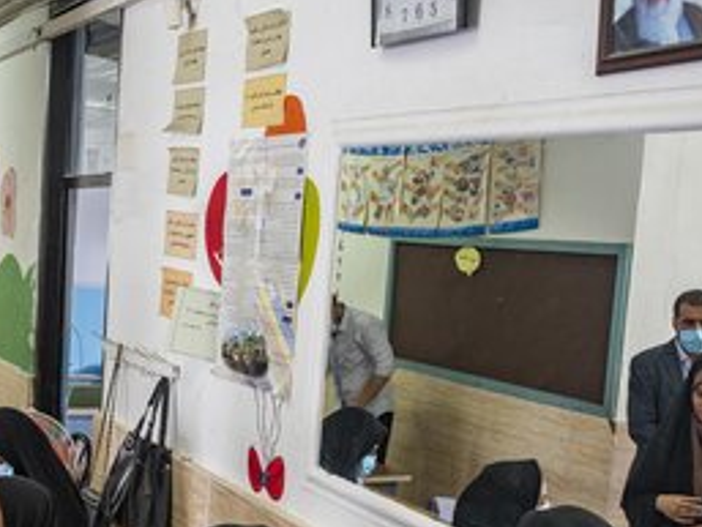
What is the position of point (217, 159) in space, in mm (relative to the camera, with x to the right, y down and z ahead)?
(-459, -352, 3840)

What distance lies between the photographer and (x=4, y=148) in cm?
639

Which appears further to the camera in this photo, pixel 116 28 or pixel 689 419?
pixel 116 28

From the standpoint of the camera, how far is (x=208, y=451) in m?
3.80

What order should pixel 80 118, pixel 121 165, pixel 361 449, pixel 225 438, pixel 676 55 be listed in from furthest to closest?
pixel 80 118, pixel 121 165, pixel 225 438, pixel 361 449, pixel 676 55

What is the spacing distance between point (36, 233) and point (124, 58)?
141cm

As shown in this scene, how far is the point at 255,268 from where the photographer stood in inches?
138

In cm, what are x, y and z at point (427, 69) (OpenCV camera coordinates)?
(18, -46, 280)

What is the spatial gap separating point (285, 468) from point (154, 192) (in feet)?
4.93

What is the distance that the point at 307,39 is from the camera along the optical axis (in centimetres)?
334

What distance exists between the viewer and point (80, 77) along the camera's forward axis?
18.1 ft

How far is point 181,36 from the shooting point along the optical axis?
4.15 metres

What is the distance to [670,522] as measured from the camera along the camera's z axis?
84.8 inches

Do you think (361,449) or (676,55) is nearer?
(676,55)

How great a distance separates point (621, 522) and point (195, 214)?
2.15 m

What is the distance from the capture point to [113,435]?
4.64 meters

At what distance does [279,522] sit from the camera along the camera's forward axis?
3260 millimetres

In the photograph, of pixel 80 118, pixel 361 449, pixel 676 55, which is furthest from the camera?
pixel 80 118

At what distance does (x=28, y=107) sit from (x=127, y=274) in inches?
69.9

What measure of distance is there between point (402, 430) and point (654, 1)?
1.20 m

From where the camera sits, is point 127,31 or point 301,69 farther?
point 127,31

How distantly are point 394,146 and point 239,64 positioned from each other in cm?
103

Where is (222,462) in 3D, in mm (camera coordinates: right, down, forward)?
(-428, 665, 3694)
